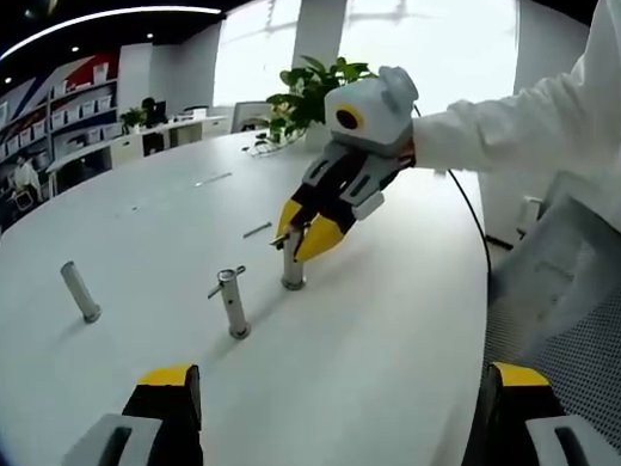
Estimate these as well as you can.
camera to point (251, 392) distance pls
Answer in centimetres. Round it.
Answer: 15
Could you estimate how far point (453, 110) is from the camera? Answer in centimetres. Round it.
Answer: 24
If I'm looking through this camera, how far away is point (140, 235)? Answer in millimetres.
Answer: 331
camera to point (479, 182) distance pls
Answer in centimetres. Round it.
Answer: 194
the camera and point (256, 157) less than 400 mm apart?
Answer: No
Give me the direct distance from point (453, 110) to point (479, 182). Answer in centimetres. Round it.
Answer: 223
